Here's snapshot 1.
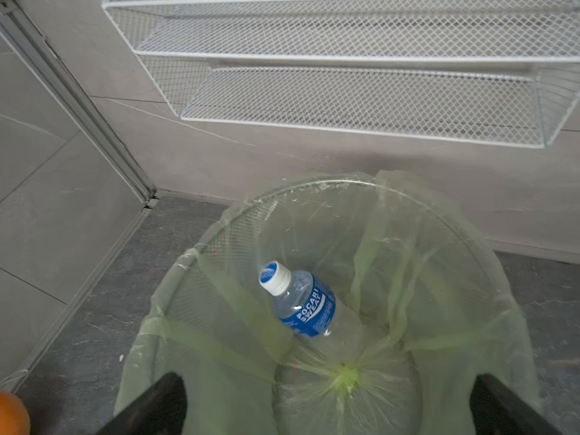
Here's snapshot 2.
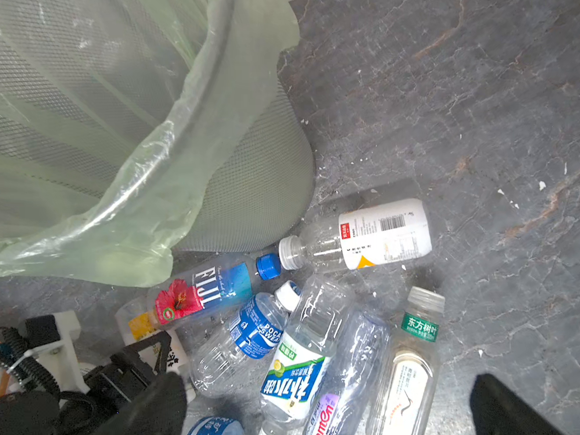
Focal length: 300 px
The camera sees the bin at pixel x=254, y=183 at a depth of 259 mm.
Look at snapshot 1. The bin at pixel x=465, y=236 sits 184 mm from the gripper's fingertips.
